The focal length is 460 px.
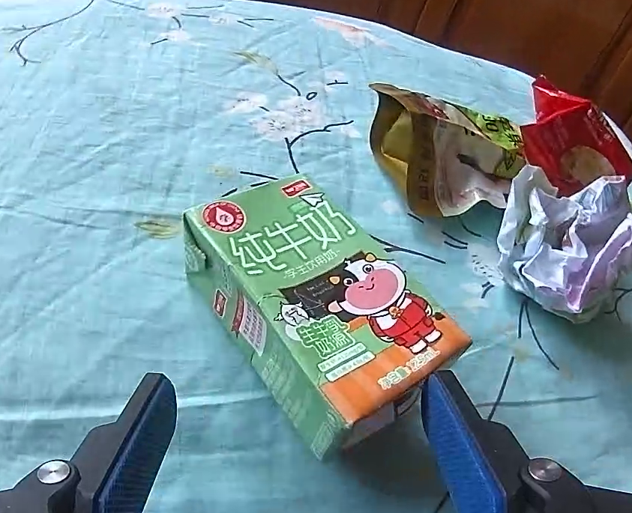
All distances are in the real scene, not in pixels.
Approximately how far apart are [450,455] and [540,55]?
0.79 m

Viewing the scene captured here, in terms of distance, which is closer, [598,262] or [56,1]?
[598,262]

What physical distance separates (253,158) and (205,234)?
0.09 metres

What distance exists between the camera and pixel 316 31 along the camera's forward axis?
308 millimetres

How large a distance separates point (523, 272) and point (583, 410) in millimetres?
69

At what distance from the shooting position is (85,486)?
0.07 metres

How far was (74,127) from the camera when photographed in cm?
19.7

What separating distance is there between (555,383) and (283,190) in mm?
140

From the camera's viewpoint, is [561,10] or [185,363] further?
[561,10]

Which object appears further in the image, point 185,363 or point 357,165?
point 357,165

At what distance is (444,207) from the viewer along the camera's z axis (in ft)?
0.69

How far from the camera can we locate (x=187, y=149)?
205 millimetres

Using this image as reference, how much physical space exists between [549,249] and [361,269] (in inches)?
3.72

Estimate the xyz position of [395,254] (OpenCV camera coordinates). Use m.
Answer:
(0.034, -0.001, 0.197)

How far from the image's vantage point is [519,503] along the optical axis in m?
0.07

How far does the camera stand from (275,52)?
0.909 feet

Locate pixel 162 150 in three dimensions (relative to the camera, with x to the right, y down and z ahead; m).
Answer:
(-0.070, -0.049, 0.201)

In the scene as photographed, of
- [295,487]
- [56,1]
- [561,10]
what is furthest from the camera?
[561,10]

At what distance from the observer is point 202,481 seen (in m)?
0.12

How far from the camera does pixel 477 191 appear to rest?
0.21m

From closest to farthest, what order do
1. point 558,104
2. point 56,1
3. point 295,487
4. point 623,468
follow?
point 295,487 < point 623,468 < point 558,104 < point 56,1

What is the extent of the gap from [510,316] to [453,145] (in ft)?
0.28

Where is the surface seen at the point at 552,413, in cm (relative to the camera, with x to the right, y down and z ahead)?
(9.8, 6.5, 16.7)
